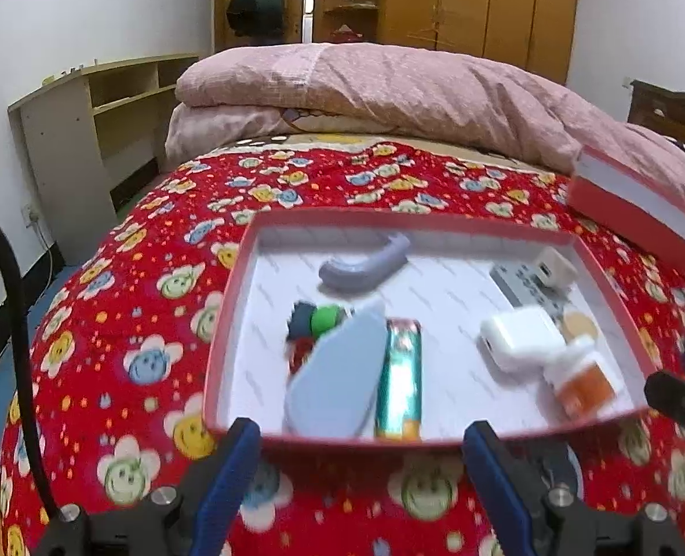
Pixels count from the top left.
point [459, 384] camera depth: 7.6 in
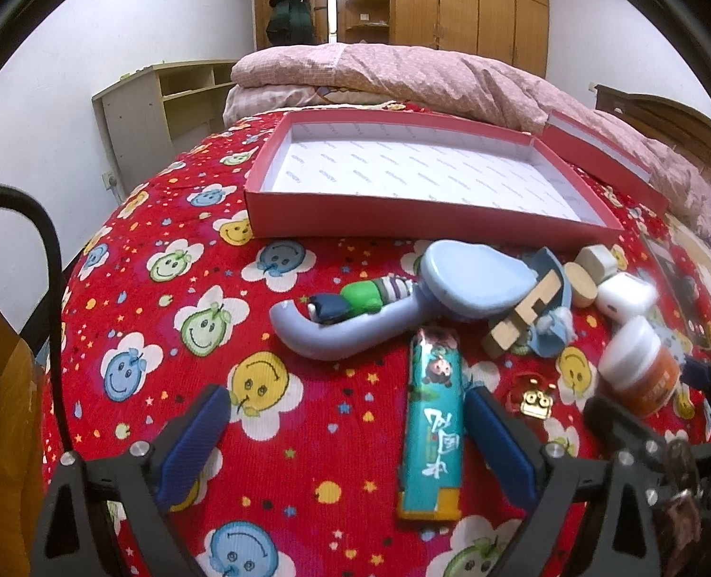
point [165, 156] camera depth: 39.1 in
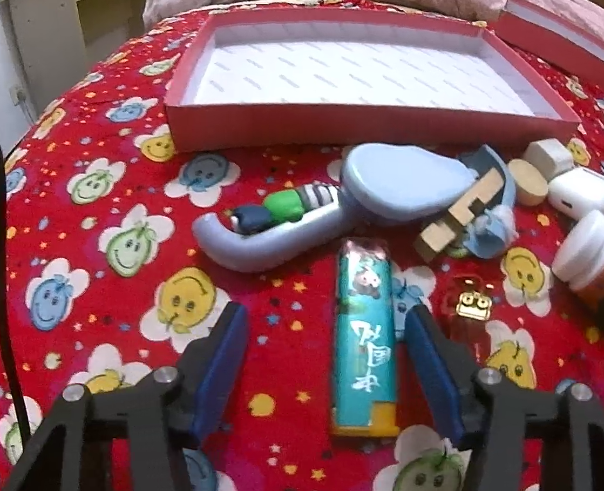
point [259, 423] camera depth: 4.2 in
